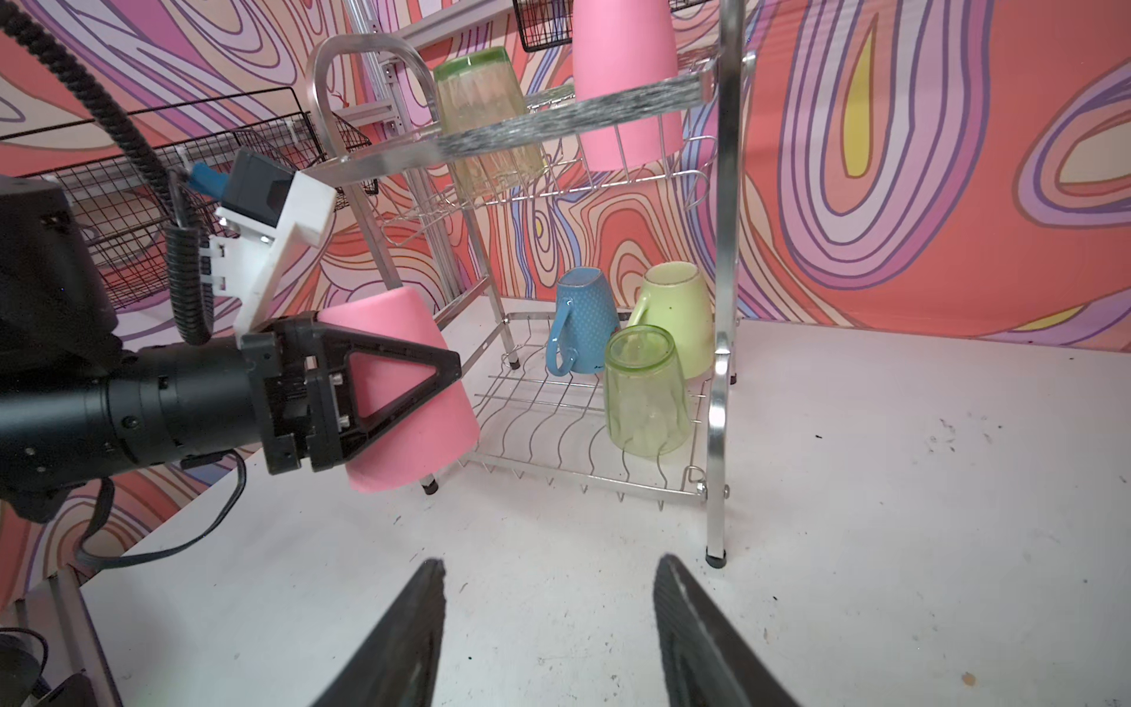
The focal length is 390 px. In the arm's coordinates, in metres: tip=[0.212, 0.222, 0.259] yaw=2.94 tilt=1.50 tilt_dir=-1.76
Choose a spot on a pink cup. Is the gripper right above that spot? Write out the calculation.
Pink cup: at (622, 30)
Going straight down, the gripper lands: below the image
Error right in the image ≈ 0.076 m
Error up in the image ≈ 0.232 m
Image right, in the arm's axes = (cos(yaw), sin(yaw)) = (cos(2.94), sin(2.94)) = (-0.980, 0.200)
Image up, in the arm's axes = (-sin(yaw), cos(yaw)) = (-0.200, -0.980)
Move = error right · image right + error up · image up = 0.076 · (-0.980, 0.200) + 0.232 · (-0.200, -0.980) = (-0.121, -0.212) m
New position = tip + move = (0.212, 0.222) + (-0.121, -0.212) = (0.091, 0.010) m
Distance to move = √((-0.121)² + (-0.212)²) = 0.244 m
Lined up (within 0.02 m)? 0.244 ≥ 0.02, so no
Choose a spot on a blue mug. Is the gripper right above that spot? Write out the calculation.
Blue mug: at (587, 322)
Going straight down, the gripper lands: below the image
Error right in the image ≈ 0.030 m
Error up in the image ≈ 0.348 m
Image right, in the arm's axes = (cos(yaw), sin(yaw)) = (cos(2.94), sin(2.94)) = (-0.980, 0.200)
Image up, in the arm's axes = (-sin(yaw), cos(yaw)) = (-0.200, -0.980)
Move = error right · image right + error up · image up = 0.030 · (-0.980, 0.200) + 0.348 · (-0.200, -0.980) = (-0.099, -0.335) m
New position = tip + move = (0.212, 0.222) + (-0.099, -0.335) = (0.113, -0.113) m
Distance to move = √((-0.099)² + (-0.335)²) = 0.349 m
Lined up (within 0.02 m)? 0.349 ≥ 0.02, so no
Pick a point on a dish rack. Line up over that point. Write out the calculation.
Dish rack: at (539, 413)
Going straight down, the gripper lands: below the image
Error right in the image ≈ -0.052 m
Error up in the image ≈ 0.360 m
Image right, in the arm's axes = (cos(yaw), sin(yaw)) = (cos(2.94), sin(2.94)) = (-0.980, 0.200)
Image up, in the arm's axes = (-sin(yaw), cos(yaw)) = (-0.200, -0.980)
Move = error right · image right + error up · image up = -0.052 · (-0.980, 0.200) + 0.360 · (-0.200, -0.980) = (-0.021, -0.363) m
New position = tip + move = (0.212, 0.222) + (-0.021, -0.363) = (0.191, -0.141) m
Distance to move = √((-0.021)² + (-0.363)²) = 0.364 m
Lined up to begin with (within 0.02 m)? 0.364 ≥ 0.02, so no
